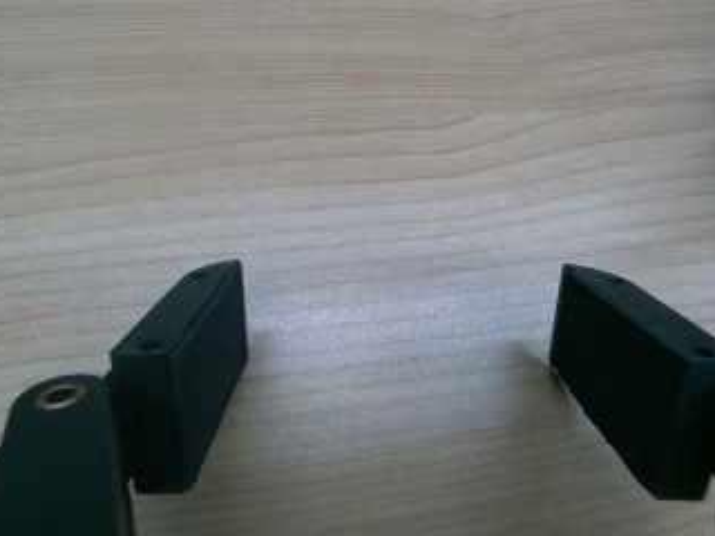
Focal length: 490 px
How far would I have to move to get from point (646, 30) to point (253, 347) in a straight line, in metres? The vector from point (646, 30) to point (253, 347) has a length of 0.172 metres.
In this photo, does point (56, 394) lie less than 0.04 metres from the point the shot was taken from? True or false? false
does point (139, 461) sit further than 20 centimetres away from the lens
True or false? false
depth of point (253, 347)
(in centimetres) The depth of point (253, 347) is 11.0 centimetres.
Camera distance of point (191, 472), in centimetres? The depth of point (191, 472) is 7.0 centimetres.
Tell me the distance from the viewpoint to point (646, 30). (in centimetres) Point (646, 30) lies at roughly 17.0 centimetres from the camera.
